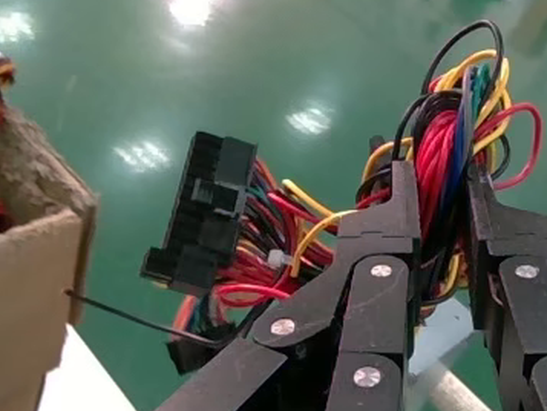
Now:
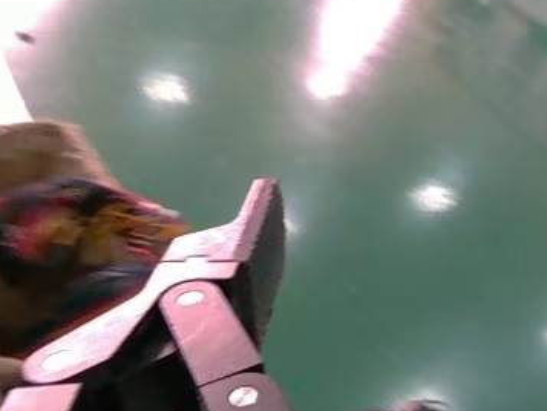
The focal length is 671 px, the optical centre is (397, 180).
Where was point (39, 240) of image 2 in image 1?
out of view
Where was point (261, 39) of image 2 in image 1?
out of view
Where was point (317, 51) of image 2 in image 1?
out of view
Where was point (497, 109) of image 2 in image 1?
[362, 23]
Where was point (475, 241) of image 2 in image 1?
[344, 149]
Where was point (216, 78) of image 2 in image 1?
out of view
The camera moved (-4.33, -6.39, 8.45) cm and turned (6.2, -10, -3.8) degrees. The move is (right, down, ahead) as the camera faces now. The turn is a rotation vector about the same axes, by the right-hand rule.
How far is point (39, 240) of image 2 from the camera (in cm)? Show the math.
In image 1: out of view, so can't triangulate
Estimated depth ≈ 36.3 cm
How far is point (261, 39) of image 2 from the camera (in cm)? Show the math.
In image 1: out of view, so can't triangulate
Estimated depth ≈ 306.7 cm
